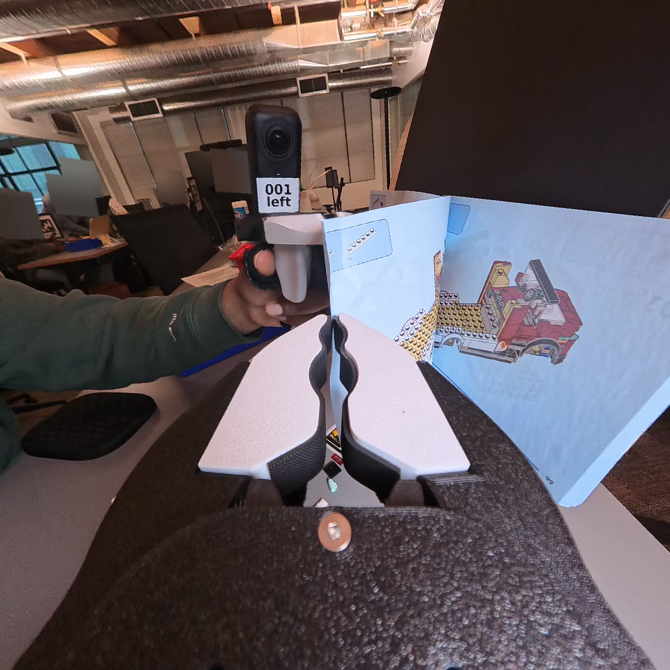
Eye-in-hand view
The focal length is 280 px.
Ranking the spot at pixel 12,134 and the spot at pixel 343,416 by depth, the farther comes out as the spot at pixel 12,134.
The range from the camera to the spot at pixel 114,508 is 56 mm.
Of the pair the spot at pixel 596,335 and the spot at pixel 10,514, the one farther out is the spot at pixel 10,514.
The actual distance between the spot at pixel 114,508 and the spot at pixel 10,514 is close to 501 mm.
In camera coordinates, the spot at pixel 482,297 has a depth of 183 mm.
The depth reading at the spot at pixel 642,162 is 115 mm.
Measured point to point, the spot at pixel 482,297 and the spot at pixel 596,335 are 66 mm apart.
